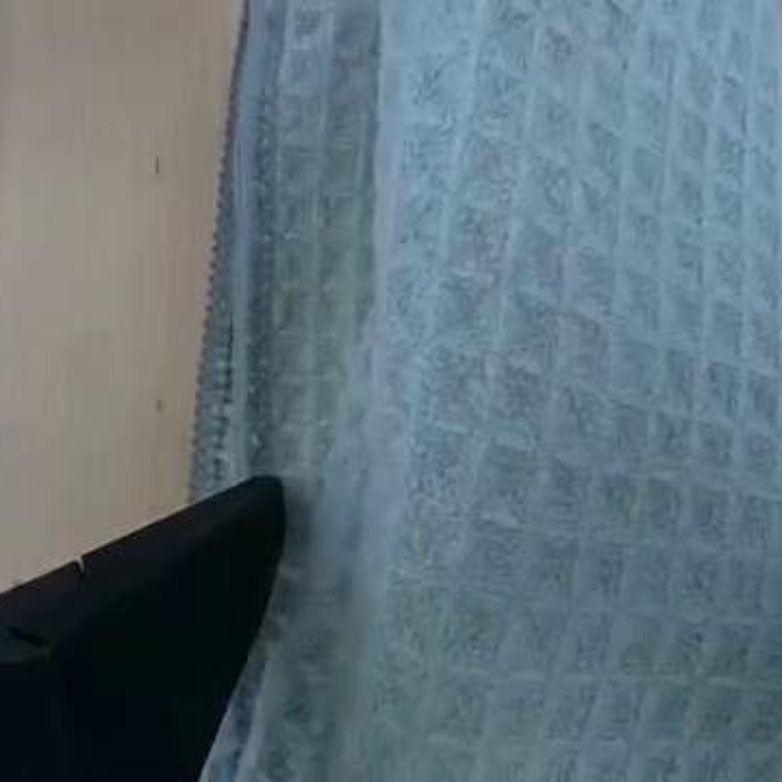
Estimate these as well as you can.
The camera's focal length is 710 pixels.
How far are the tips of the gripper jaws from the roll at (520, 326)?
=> approx. 1.5 in
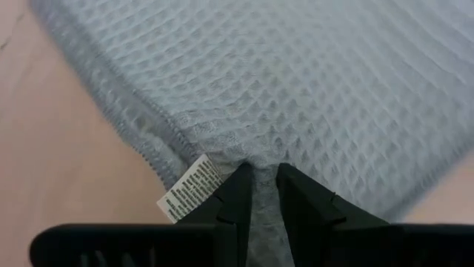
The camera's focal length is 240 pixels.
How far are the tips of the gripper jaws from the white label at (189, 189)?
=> approx. 1.4 in
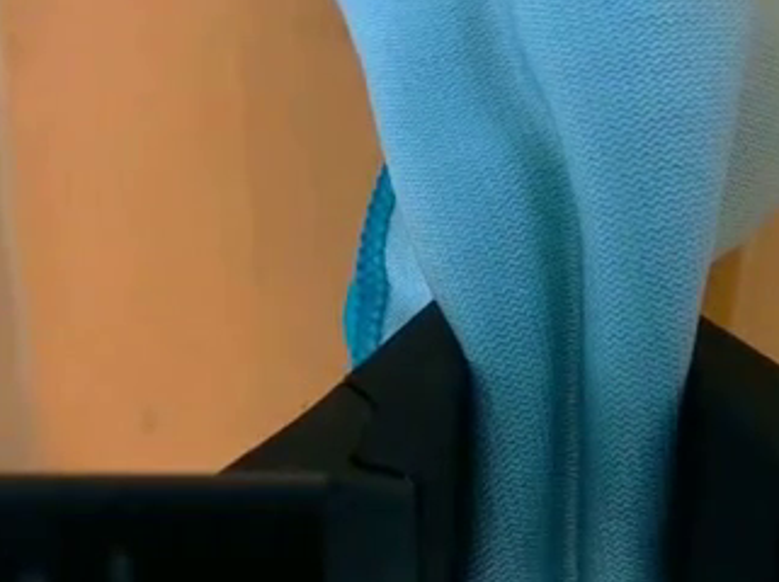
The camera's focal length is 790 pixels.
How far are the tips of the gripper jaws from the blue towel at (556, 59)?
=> approx. 1.7 in
